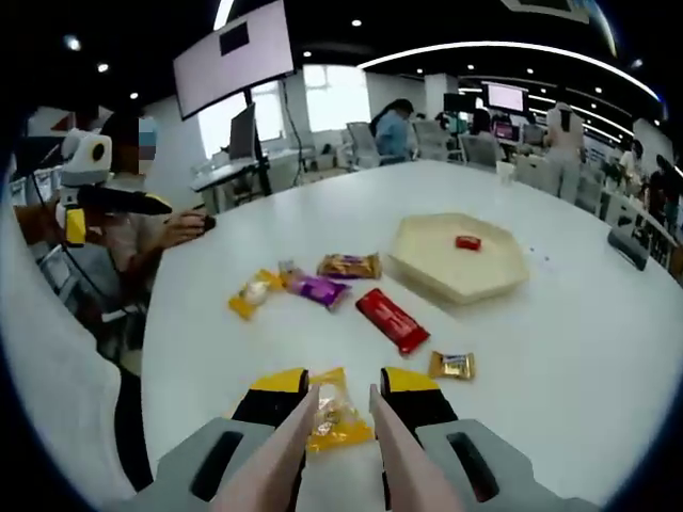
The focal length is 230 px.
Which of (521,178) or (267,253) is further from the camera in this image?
(521,178)

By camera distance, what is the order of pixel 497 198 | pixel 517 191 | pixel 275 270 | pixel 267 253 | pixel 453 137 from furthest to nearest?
1. pixel 453 137
2. pixel 517 191
3. pixel 497 198
4. pixel 267 253
5. pixel 275 270

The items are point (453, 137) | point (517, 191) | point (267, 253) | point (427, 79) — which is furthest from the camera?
point (427, 79)

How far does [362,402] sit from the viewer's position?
15.8 centimetres

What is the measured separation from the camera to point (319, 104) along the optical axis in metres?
4.076

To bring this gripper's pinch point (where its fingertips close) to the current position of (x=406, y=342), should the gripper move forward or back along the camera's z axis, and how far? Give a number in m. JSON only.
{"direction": "forward", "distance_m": 0.066}

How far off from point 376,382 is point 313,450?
7.9 cm

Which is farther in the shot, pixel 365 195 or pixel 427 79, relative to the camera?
pixel 427 79

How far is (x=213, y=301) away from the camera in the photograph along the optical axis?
0.279m

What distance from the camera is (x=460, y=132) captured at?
9.424ft

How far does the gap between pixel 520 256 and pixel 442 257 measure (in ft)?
0.396

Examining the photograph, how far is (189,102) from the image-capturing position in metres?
0.618

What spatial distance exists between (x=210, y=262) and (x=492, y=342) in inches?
17.70

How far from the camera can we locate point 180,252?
0.434 m

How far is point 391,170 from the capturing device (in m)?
0.823

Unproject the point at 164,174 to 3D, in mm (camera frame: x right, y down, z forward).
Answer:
(-3376, -1684, 2961)

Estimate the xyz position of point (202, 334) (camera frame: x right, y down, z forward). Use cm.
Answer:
(-17.7, 8.6, 22.9)

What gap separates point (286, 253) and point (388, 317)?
216mm

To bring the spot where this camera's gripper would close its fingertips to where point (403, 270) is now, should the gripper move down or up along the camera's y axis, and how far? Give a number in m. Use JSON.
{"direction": "up", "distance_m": 0.048}

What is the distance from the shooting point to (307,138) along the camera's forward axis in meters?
4.325

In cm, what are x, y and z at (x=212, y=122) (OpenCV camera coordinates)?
(-249.1, -267.4, 307.3)

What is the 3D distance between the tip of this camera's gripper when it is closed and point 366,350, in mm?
79

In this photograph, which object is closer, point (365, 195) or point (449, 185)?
point (365, 195)

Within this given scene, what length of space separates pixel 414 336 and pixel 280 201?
554mm

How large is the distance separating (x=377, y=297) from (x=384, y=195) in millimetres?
390

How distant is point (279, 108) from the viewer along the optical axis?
3767 mm

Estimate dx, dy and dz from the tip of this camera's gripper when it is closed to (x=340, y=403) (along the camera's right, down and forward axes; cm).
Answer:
(-1.5, 5.0, 2.0)
